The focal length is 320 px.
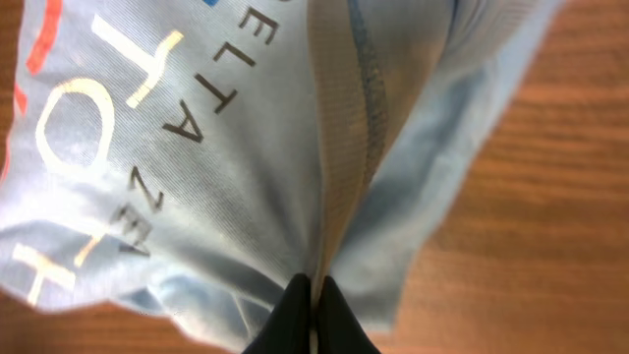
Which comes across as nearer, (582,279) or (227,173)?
(227,173)

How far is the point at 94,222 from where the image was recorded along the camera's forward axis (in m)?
0.13

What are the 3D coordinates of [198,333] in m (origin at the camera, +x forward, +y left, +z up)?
(0.151, 0.054, -0.075)

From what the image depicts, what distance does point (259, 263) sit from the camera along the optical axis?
4.81 inches

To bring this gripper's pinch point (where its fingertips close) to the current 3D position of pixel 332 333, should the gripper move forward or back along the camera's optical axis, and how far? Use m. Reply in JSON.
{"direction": "back", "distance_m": 0.035}

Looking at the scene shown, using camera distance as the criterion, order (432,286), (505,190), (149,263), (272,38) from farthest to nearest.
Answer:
(432,286), (505,190), (149,263), (272,38)

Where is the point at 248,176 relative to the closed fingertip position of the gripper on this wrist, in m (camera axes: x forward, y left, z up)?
(0.020, 0.023, 0.035)

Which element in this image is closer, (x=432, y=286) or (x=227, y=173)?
(x=227, y=173)

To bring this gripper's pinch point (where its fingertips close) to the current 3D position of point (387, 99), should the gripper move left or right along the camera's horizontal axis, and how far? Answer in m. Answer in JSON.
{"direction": "right", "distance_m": 0.027}

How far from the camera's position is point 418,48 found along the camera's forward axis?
0.11 meters

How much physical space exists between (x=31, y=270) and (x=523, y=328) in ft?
0.83

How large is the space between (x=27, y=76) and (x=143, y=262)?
8.3 cm

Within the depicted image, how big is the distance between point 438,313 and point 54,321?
0.31 m

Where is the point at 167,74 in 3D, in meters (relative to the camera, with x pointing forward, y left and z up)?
(0.109, 0.050, 0.035)

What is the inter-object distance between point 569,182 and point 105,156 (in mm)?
199

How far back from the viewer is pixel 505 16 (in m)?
0.11

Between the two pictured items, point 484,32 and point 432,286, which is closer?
point 484,32

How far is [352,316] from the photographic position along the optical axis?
0.07 meters

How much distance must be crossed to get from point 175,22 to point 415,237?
132 millimetres

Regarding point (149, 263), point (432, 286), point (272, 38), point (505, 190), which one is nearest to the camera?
point (272, 38)

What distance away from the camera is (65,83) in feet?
0.37

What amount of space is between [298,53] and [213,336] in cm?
13.3

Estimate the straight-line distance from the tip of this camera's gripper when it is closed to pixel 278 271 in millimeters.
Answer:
30

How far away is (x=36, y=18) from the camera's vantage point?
113 mm

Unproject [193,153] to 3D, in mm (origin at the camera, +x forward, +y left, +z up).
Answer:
(112, 42, 8)

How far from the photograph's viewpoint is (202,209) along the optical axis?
0.12 metres

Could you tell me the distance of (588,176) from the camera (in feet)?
0.48
